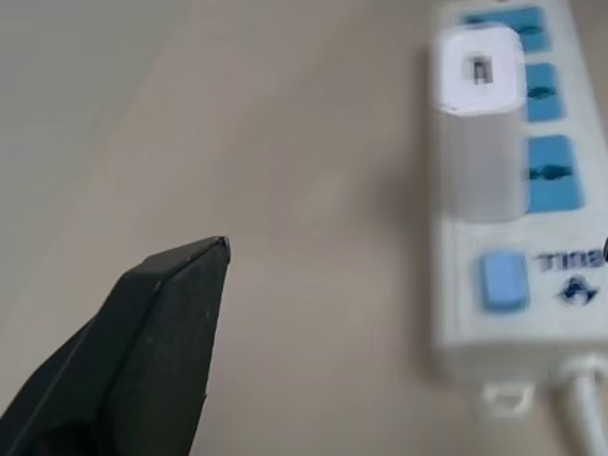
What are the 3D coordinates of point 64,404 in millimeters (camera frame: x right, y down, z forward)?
(-25, 18, 63)

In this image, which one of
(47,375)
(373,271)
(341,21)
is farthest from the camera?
(341,21)

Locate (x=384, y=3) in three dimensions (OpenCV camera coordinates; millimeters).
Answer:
(39, -110, 276)

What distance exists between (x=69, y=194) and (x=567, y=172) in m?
0.192

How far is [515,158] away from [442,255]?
33 millimetres

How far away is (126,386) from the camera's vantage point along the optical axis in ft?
0.216

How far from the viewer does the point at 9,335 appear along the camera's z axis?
0.677 feet

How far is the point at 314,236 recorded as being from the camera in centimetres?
20.1

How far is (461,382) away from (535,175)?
6.5cm

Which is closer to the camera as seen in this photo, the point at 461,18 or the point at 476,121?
the point at 476,121

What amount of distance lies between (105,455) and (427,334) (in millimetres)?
121

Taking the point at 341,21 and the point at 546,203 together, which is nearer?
the point at 546,203

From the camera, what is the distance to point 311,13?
0.936ft

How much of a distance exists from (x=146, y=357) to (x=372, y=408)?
0.104 m

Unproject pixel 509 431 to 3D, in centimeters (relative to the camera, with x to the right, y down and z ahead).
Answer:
(5.4, 5.4, 14.8)

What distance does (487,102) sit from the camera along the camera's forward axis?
13.2 cm

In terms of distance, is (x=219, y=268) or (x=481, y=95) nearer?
(x=219, y=268)

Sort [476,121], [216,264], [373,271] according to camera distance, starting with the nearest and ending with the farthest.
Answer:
[216,264] < [476,121] < [373,271]

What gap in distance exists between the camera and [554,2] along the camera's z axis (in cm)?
21.0

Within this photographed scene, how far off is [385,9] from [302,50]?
0.046 metres

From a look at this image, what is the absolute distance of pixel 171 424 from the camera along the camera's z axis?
77mm

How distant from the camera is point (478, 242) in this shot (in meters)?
0.156

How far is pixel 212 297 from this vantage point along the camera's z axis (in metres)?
0.095
